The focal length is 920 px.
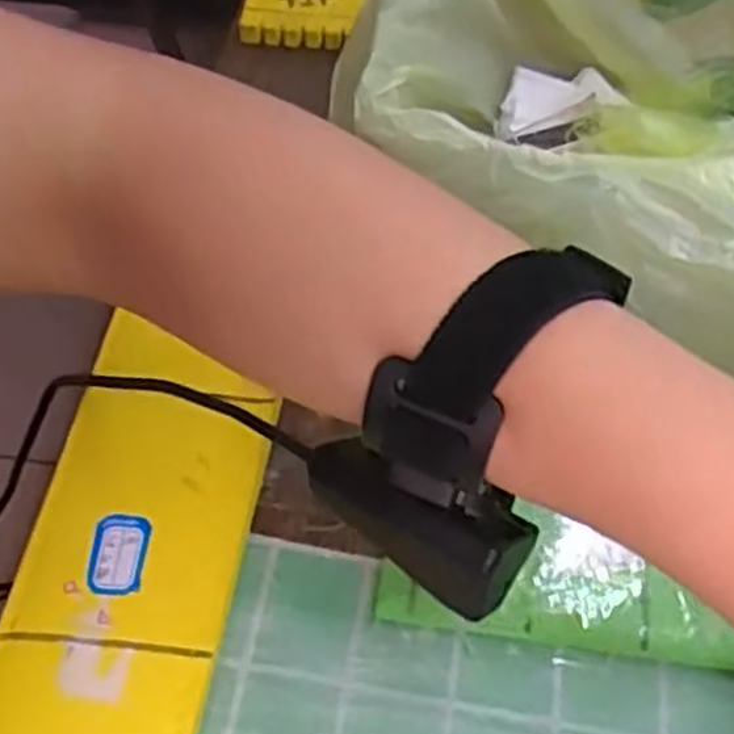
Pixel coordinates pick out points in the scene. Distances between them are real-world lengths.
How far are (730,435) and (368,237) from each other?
0.10 m

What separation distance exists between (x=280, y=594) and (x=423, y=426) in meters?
0.15

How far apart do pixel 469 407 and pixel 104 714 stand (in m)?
0.19

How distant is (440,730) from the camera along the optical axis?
32.8 cm

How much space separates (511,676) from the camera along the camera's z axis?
0.34m

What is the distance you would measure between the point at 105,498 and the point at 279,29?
0.939ft

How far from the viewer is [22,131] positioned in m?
0.23

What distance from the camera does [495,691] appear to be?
33.6 cm

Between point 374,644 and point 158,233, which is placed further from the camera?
point 374,644

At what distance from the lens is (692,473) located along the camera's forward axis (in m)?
0.22

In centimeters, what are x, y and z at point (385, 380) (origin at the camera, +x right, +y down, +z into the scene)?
(0.5, 0.3, 24.5)

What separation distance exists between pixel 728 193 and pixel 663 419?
13.1cm

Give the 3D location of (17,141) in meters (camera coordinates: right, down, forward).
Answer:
(-0.085, -0.055, 0.227)

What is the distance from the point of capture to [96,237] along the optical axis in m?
0.25

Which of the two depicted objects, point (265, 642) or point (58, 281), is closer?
point (58, 281)

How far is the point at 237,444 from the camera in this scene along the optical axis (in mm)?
376

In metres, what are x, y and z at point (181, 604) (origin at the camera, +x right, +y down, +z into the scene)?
(-0.068, 0.088, 0.342)

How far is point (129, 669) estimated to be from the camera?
333 millimetres

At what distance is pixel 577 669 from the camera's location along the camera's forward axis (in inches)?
13.33

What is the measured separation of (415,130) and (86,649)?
0.22 meters

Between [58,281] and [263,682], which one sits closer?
[58,281]
